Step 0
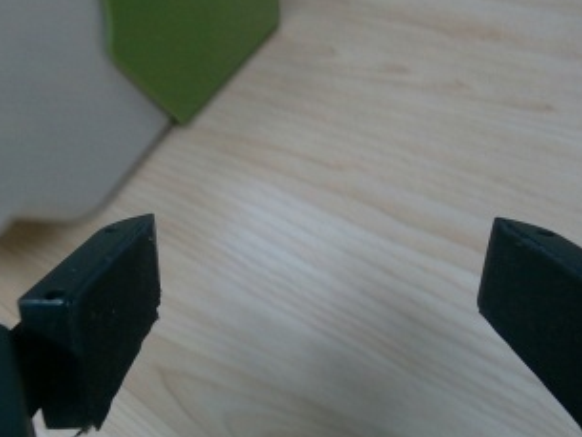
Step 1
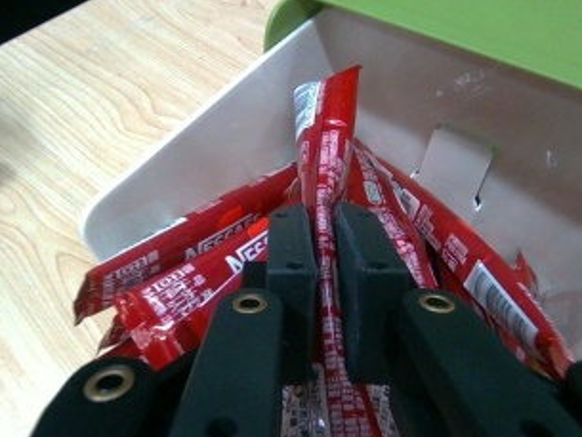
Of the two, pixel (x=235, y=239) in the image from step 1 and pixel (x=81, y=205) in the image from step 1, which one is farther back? pixel (x=81, y=205) in the image from step 1
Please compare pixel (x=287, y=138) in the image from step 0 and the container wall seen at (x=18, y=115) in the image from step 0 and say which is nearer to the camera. the container wall seen at (x=18, y=115) in the image from step 0
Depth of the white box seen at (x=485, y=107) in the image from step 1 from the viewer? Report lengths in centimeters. ~15.5 centimeters
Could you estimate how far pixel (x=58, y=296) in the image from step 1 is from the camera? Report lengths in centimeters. ~22.3 centimeters
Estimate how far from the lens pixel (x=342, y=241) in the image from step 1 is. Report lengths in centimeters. ~9.2 centimeters
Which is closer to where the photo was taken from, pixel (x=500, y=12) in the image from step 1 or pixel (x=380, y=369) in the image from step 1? pixel (x=380, y=369) in the image from step 1
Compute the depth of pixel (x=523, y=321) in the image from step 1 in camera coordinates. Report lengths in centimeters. ~8.6 centimeters
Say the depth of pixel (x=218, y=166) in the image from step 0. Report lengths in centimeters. ~22.5 centimeters
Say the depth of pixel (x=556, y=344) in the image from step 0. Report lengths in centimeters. ~7.4 centimeters
